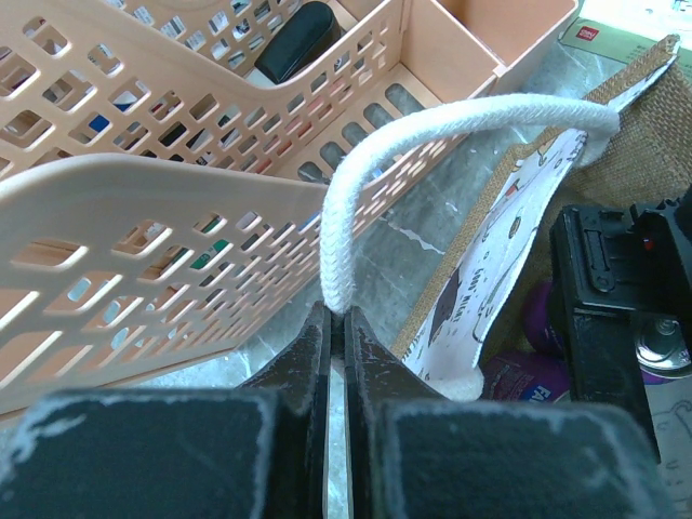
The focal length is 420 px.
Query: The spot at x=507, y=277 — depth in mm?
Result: 163 mm
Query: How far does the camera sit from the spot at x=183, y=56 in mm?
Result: 175 mm
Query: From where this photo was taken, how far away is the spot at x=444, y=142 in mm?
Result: 295 mm
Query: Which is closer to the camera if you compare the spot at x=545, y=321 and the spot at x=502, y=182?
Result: the spot at x=545, y=321
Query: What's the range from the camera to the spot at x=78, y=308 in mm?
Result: 106 mm
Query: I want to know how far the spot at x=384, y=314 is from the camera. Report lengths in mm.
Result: 324 mm
